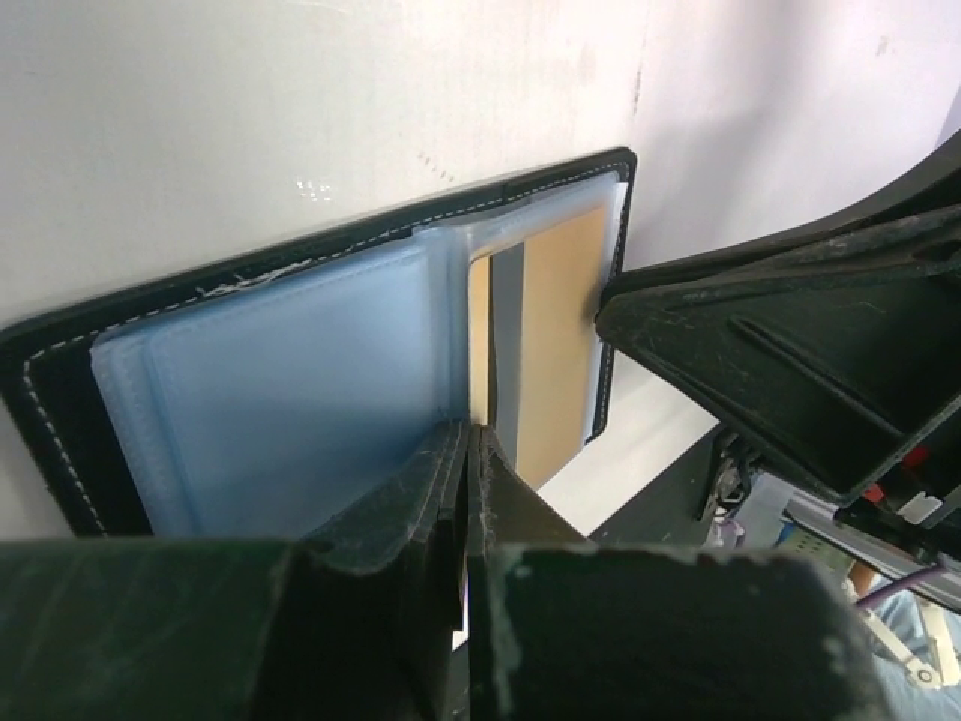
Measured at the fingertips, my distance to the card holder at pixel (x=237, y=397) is 6.0 cm.
